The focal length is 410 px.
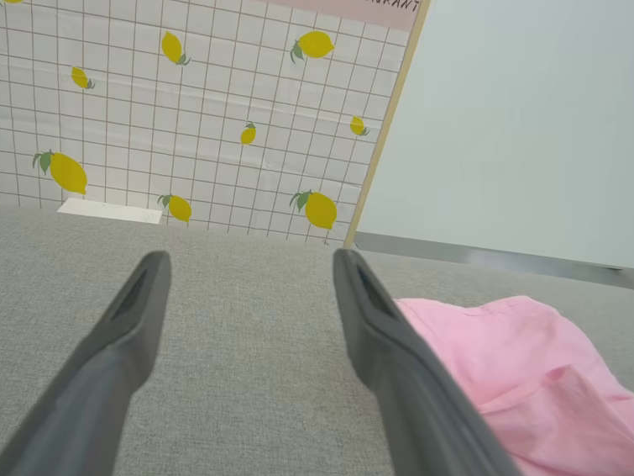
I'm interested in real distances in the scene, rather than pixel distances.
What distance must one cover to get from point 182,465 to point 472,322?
0.21 m

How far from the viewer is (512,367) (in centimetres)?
26.8

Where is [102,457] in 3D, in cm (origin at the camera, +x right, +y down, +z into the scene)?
(-3.5, 3.7, 6.2)

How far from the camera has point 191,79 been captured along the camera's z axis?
2.592ft

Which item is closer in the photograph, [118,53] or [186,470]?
[186,470]

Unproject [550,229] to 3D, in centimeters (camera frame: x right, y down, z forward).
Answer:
(67.7, -2.8, 134.2)

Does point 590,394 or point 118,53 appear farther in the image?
point 118,53

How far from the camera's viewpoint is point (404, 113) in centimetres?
106.4

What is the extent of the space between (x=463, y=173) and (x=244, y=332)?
102.0 centimetres

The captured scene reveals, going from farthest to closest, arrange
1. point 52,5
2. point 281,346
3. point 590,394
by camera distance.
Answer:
1. point 52,5
2. point 281,346
3. point 590,394

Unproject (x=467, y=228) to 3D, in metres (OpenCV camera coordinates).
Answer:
(0.425, -0.030, 1.280)

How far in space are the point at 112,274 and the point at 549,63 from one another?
1145 mm

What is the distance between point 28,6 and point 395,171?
91.2 cm

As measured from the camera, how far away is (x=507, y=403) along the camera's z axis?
235 mm

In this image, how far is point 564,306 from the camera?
1.624 feet

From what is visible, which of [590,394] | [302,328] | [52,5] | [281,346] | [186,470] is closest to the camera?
[186,470]

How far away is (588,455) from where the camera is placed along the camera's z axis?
228 mm

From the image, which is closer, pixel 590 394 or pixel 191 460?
pixel 191 460

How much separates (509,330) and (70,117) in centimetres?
85.0

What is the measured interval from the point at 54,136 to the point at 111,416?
918 mm

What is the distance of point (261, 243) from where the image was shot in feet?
1.48

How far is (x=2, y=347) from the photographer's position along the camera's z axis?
0.725 ft

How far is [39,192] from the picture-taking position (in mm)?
829
